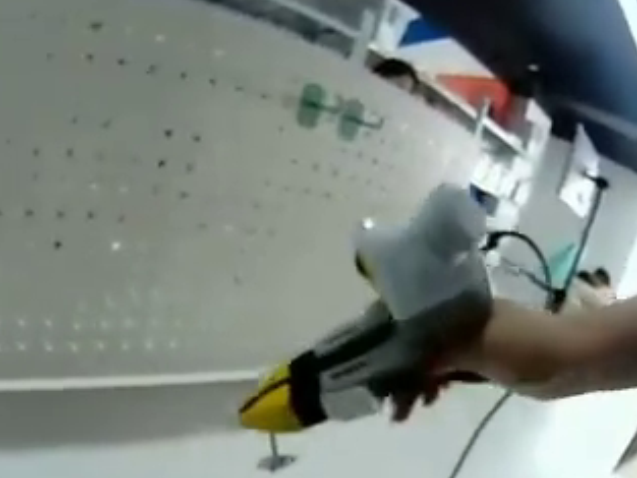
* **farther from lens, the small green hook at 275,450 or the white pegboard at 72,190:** The small green hook
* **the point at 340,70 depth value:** 40.9cm
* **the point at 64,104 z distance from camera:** 27.4cm
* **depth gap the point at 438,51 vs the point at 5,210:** 360.3cm
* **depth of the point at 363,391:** 23.4cm
